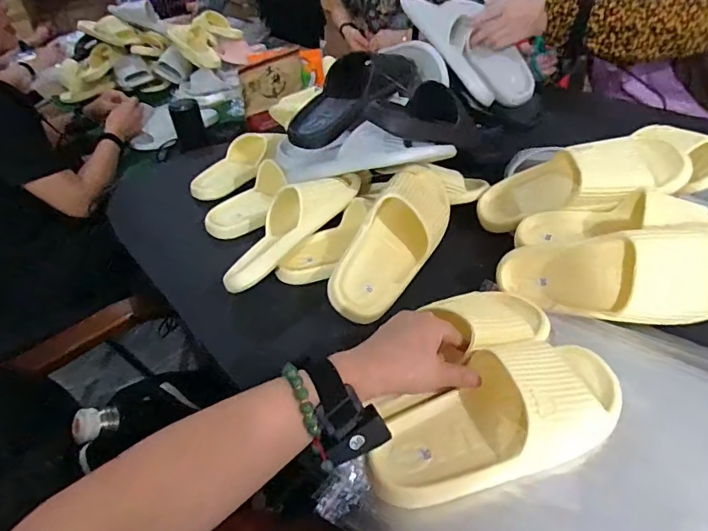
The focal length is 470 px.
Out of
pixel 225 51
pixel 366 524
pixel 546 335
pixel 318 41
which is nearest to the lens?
pixel 366 524

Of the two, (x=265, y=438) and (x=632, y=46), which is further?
(x=632, y=46)

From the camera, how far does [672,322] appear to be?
20.19 inches

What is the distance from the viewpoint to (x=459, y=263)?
26.07 inches

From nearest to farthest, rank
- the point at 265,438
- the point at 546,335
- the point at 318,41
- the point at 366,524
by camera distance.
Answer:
the point at 265,438 → the point at 366,524 → the point at 546,335 → the point at 318,41

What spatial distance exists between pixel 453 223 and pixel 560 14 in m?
0.450

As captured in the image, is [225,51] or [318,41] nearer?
[225,51]

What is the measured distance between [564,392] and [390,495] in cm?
17.8

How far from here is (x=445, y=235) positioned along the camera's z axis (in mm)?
687

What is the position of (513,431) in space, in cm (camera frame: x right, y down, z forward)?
(14.5, 15.2, 43.7)

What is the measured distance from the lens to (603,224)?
61.2 centimetres

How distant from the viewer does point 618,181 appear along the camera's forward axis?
597 millimetres

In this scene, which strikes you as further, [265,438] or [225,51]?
[225,51]

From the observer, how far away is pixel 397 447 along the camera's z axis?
1.406ft

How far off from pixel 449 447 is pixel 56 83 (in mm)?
2018

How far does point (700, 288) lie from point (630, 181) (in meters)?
0.162

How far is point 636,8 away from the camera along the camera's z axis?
813 millimetres

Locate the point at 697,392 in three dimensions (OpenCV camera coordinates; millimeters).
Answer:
(325, 120, 458)

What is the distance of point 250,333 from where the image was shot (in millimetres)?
606

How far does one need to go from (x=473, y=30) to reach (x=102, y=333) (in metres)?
0.885

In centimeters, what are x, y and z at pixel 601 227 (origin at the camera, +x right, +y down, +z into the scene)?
(31.5, -4.9, 61.3)

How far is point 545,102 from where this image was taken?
1118 millimetres

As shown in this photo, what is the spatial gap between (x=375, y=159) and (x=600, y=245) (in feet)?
1.000
